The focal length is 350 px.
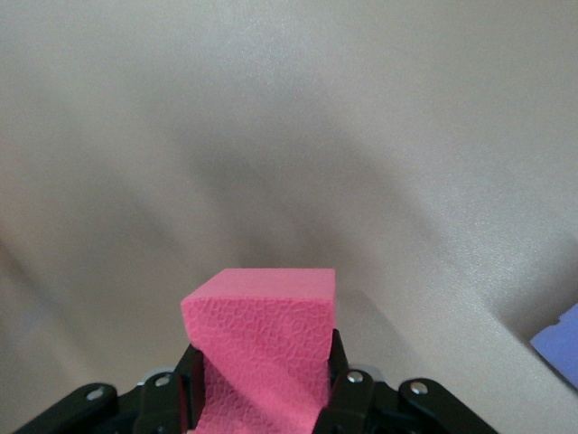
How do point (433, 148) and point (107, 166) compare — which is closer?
point (433, 148)

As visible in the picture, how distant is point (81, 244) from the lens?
0.270 metres

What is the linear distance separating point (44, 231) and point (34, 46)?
0.146 m

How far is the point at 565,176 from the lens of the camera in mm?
186

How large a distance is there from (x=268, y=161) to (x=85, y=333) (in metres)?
0.200

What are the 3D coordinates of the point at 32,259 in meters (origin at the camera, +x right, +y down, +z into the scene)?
(-0.211, 0.034, 0.283)

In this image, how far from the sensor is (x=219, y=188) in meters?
0.239

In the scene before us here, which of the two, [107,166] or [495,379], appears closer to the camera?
[495,379]

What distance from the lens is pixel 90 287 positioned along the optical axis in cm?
26.9

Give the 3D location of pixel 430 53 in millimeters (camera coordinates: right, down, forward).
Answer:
(81, -96, 202)

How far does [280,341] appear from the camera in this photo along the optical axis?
131 mm

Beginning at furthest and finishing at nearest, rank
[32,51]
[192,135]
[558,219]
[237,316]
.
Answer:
[32,51] → [192,135] → [558,219] → [237,316]

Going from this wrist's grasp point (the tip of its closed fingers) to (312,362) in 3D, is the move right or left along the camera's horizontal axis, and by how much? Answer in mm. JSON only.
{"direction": "right", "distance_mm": 19}

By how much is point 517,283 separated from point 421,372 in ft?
0.249

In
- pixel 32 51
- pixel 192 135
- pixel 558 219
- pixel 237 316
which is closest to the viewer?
pixel 237 316

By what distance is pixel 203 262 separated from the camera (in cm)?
24.4

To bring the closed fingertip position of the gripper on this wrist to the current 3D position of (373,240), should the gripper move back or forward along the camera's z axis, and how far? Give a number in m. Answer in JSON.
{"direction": "forward", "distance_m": 0.050}

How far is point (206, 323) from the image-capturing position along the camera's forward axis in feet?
0.436

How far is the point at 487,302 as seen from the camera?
7.81 inches

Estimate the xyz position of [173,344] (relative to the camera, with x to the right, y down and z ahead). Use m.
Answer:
(-0.085, 0.092, 0.253)

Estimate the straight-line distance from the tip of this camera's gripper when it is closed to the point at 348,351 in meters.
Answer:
0.077

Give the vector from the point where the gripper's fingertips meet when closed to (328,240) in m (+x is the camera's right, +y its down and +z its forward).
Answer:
(0.034, -0.046, 0.057)

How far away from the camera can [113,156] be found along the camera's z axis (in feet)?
0.851

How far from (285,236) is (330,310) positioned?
0.342 feet

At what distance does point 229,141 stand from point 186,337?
5.60 inches

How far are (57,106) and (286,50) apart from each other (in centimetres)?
18.7

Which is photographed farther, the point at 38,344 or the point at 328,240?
the point at 38,344
